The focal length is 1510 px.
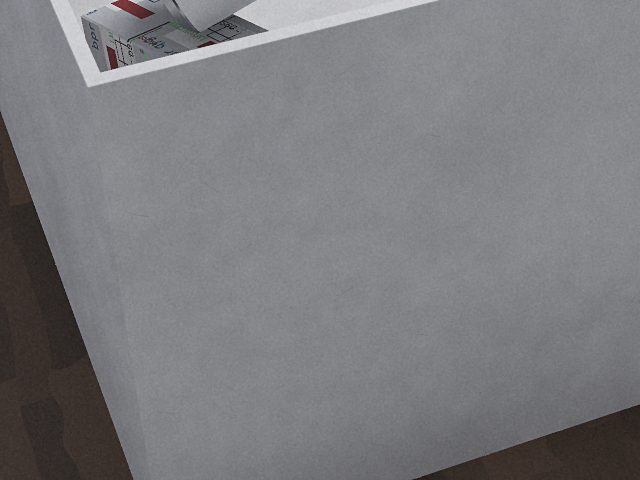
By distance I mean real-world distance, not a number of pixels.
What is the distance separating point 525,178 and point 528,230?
24 millimetres

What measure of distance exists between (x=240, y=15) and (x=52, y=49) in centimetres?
32.9

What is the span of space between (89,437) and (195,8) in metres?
0.180

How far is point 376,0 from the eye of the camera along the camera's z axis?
2.502 feet

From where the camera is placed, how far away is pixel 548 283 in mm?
510

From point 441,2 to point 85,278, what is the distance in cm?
18.5

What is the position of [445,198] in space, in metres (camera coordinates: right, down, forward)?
(0.038, -0.013, 0.460)

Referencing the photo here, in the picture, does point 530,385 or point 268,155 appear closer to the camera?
point 268,155

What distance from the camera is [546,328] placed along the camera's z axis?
1.729 feet

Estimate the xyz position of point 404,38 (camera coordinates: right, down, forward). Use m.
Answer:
(0.023, -0.055, 0.409)

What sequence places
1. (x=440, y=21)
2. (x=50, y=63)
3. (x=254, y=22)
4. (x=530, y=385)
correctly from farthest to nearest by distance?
(x=254, y=22) > (x=530, y=385) > (x=50, y=63) > (x=440, y=21)

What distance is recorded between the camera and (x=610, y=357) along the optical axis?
1.820 feet

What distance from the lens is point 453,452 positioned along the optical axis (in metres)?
0.560

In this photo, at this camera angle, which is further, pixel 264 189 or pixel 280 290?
pixel 280 290

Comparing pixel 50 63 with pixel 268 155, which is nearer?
pixel 268 155

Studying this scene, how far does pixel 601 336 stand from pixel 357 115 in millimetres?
166

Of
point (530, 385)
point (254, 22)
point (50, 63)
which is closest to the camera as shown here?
point (50, 63)

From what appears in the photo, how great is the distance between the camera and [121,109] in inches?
15.34

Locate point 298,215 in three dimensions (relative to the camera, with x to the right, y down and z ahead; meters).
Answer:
(-0.006, -0.007, 0.441)

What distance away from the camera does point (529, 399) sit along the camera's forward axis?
55.4 centimetres

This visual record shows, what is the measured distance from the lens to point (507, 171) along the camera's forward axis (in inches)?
18.21

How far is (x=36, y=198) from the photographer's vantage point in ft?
2.114

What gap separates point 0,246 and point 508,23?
0.999 feet
